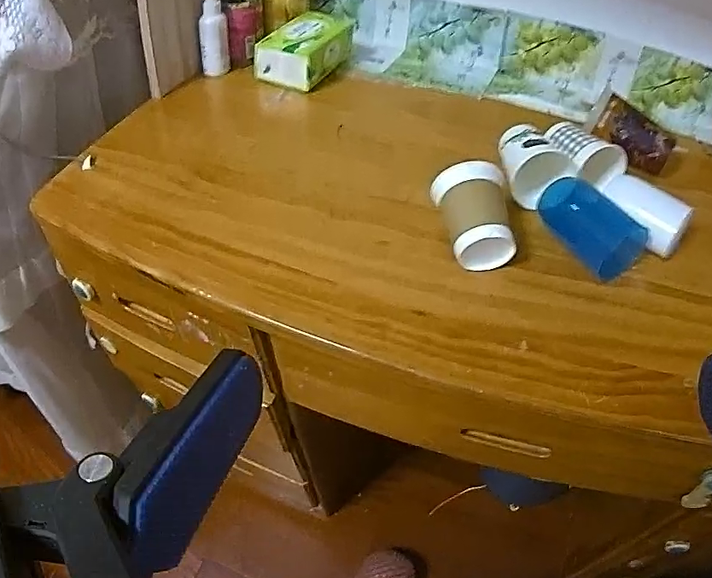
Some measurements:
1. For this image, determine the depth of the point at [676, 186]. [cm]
55.8
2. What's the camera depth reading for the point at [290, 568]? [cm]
95.8
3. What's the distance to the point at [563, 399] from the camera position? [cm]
38.3
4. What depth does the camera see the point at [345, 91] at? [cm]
68.7
